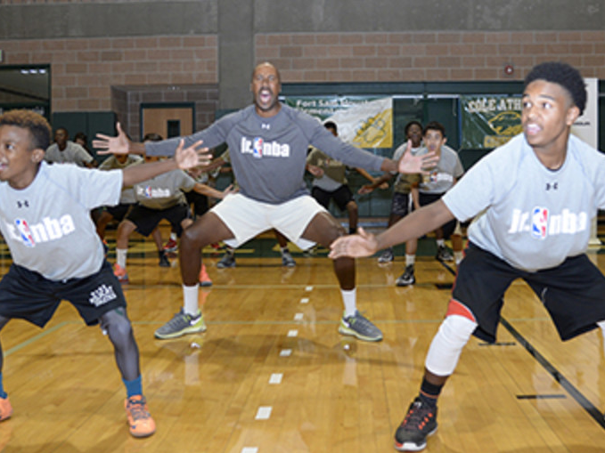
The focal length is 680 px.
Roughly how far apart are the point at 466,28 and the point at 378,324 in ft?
29.3

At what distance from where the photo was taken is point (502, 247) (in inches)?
120

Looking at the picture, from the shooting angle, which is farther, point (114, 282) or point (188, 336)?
point (188, 336)

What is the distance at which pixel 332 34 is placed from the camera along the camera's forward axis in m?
13.0

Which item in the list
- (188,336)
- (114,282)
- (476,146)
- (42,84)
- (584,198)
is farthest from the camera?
(42,84)

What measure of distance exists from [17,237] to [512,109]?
11.4 meters

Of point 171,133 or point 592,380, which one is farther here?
point 171,133

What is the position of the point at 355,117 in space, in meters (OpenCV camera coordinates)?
(1.04, -2.13, 13.10)

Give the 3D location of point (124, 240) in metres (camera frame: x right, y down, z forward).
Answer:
(-2.02, 0.16, 7.82)

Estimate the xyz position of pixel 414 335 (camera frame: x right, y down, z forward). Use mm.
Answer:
(852, 819, 5214)

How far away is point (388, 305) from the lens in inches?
250

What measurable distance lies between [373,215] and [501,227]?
413 inches

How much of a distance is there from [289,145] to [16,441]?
8.91ft

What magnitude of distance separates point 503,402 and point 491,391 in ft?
0.66

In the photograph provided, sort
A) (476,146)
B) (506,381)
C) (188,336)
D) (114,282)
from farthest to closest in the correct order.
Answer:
(476,146), (188,336), (506,381), (114,282)

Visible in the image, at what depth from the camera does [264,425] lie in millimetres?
3407

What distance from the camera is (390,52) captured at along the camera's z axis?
42.5 feet

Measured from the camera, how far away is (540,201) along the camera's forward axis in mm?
2895

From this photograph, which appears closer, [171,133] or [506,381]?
[506,381]

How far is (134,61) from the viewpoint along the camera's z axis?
13.3 m

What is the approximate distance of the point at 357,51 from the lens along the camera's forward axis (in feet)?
42.6

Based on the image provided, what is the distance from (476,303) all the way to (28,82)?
16.5 metres

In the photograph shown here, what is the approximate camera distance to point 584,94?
295 centimetres
